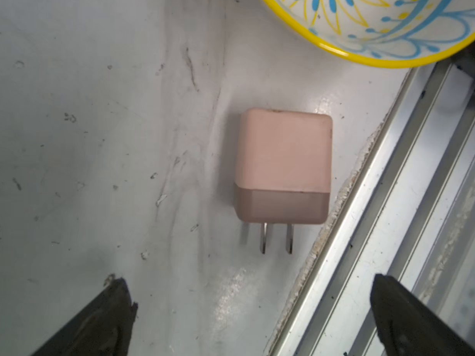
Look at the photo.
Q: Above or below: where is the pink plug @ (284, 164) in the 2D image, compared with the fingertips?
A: Above.
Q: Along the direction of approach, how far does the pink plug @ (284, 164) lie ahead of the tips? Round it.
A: 3 centimeters.
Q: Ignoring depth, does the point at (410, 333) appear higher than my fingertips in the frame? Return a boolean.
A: False.
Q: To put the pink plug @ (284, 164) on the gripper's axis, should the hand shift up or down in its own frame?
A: Up.
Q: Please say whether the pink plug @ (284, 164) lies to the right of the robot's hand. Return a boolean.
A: True
